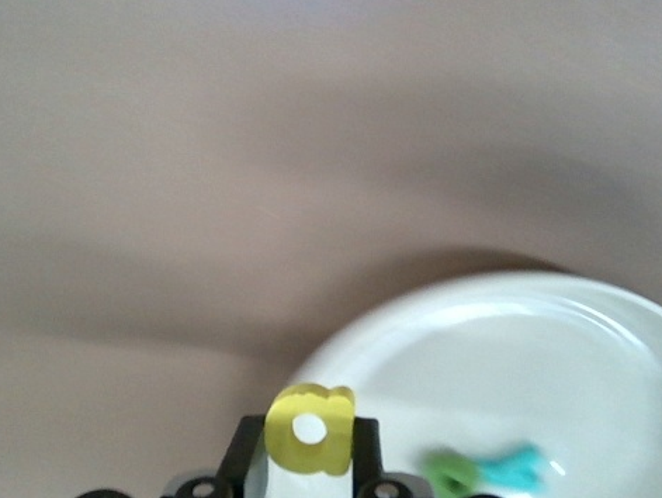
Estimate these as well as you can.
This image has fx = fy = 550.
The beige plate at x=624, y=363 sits 8.8 inches from the camera.
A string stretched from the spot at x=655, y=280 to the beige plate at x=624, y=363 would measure 1.4 inches.
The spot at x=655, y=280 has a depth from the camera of 8.6 inches.
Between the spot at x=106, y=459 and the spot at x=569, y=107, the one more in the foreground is the spot at x=569, y=107.
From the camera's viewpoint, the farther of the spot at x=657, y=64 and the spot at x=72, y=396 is the spot at x=72, y=396.
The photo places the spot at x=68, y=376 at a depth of 9.3 inches.
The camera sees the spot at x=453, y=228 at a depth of 8.2 inches.
